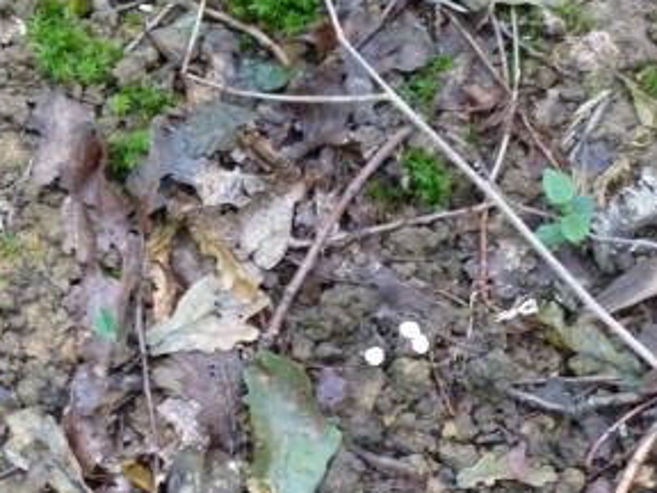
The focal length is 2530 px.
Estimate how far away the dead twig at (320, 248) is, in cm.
129.8
